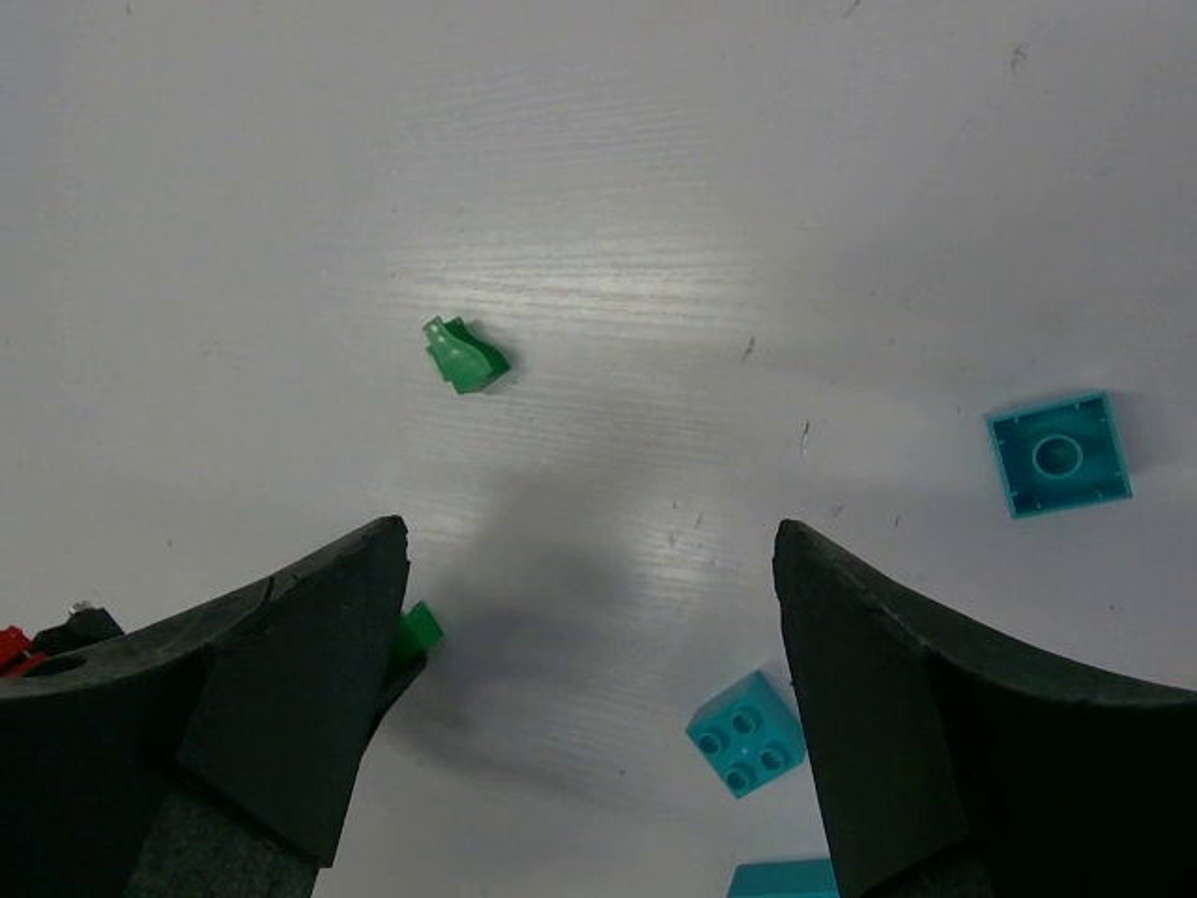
Q1. If the gripper were lined up over the teal-blue lego located at (745,730) but meant to reach the tiny green brick located at (418,635), which way should it shift in the image, right or left?
A1. left

Q2. To bring the teal-blue lego located at (745,730) into the middle of the view after focusing on the tiny green brick located at (418,635), should I tell the operator to pan left or right?
A2. right

